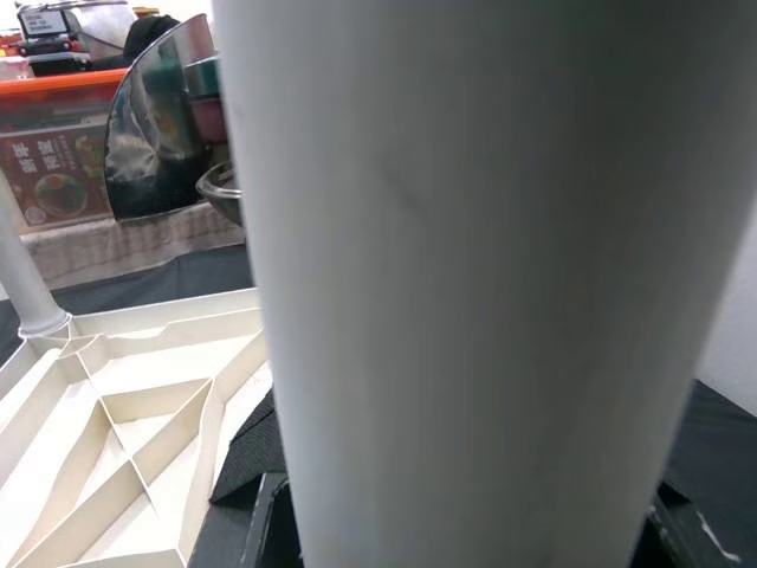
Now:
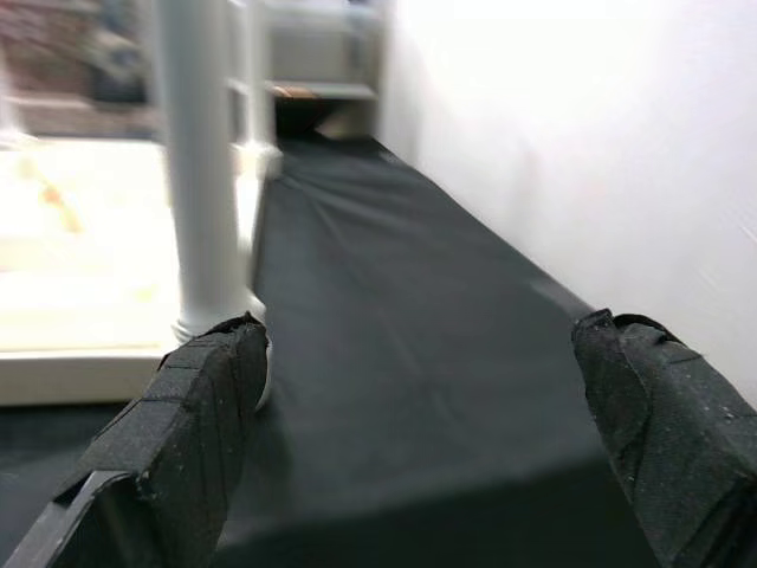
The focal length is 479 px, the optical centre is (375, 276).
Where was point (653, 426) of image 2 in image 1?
on the gripper
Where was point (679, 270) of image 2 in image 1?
out of view
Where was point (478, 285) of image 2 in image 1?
[706, 498]
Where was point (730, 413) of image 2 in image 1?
on the gripper
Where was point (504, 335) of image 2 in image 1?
out of view
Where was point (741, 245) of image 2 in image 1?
out of view
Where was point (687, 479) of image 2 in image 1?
on the gripper
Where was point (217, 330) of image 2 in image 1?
on the gripper
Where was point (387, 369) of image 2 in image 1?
out of view
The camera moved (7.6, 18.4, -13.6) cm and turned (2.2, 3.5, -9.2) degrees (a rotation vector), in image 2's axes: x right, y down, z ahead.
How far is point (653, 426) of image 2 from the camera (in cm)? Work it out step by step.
Match in image 1: it moves with the camera, so can't triangulate
Estimated depth ≈ 7.5 cm
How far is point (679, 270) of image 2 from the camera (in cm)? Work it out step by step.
Match in image 1: out of view, so can't triangulate
Estimated depth ≈ 40.1 cm
